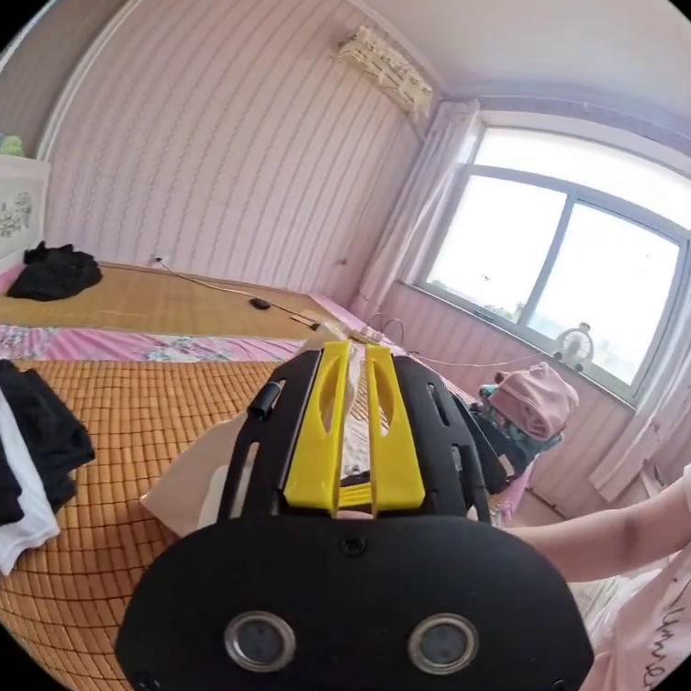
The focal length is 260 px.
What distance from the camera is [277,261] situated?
80.07 inches

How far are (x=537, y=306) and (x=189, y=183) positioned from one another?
8.704 ft

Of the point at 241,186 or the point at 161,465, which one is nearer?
the point at 161,465

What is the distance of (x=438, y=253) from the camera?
7.592 ft

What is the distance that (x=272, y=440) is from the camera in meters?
0.074

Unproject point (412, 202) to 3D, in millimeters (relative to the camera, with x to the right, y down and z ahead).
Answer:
(612, -1345, 2149)

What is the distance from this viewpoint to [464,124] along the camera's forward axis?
1.723 metres

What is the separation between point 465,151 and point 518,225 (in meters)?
0.956

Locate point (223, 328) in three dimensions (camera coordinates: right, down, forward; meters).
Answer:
(-0.542, -0.071, 1.076)

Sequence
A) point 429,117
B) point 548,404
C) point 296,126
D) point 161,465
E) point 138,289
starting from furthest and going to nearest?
1. point 429,117
2. point 296,126
3. point 138,289
4. point 548,404
5. point 161,465

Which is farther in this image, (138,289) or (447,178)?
(447,178)

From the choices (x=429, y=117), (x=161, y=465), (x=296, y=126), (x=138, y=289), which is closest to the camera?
(x=161, y=465)

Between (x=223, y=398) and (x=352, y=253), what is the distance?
2066 millimetres

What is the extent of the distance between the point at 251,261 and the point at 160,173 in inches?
37.53

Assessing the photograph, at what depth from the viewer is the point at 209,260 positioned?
169.9cm

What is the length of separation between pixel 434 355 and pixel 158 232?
7.612 ft

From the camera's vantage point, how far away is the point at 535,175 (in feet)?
5.128

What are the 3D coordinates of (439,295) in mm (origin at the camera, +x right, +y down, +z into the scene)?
(863, -468, 2261)

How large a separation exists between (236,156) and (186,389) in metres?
1.634

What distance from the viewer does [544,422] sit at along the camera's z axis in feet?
2.001

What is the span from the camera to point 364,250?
2.477 metres

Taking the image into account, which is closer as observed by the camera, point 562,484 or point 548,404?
point 548,404

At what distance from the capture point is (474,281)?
204.4cm
